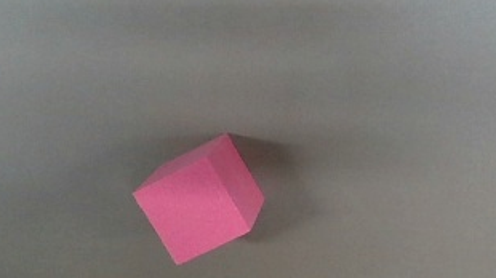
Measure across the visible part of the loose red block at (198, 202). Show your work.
Actual span ≈ 8.0 cm
Endpoints: (152, 226), (251, 175)
Span in the image = √((251 - 152)² + (226 - 175)²) = 111 px
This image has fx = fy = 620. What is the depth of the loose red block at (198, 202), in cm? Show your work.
Depth = focal length · actual span / span in the image = 620 · 8.0 / 111 = 44.7 cm
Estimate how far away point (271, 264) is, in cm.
48.7
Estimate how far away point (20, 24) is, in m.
0.46
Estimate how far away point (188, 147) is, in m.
0.47
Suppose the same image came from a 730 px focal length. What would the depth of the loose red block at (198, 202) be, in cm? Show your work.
Depth = focal length · actual span / span in the image = 730 · 8.0 / 111 = 52.6 cm
